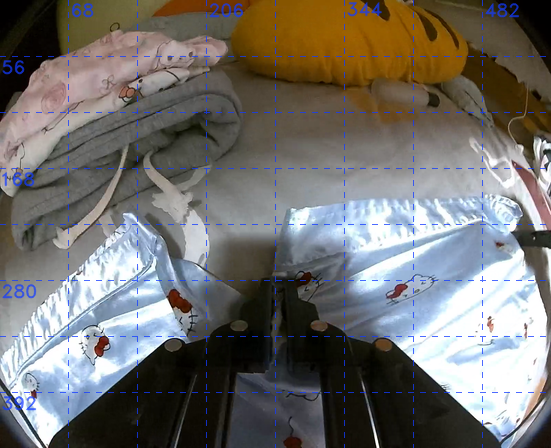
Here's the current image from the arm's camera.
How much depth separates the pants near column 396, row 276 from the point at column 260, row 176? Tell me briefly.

Something like 1.8 inches.

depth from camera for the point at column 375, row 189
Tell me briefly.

That's 6.1 inches.

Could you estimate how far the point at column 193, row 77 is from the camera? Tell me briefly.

Estimated at 5.1 inches.

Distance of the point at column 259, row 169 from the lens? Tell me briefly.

The depth is 6.6 inches.

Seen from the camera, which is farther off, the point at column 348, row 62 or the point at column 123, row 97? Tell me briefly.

Probably the point at column 348, row 62.

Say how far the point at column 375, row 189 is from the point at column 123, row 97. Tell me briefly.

Looks like 8.5 inches.

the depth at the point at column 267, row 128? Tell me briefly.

Somewhere near 7.7 inches.

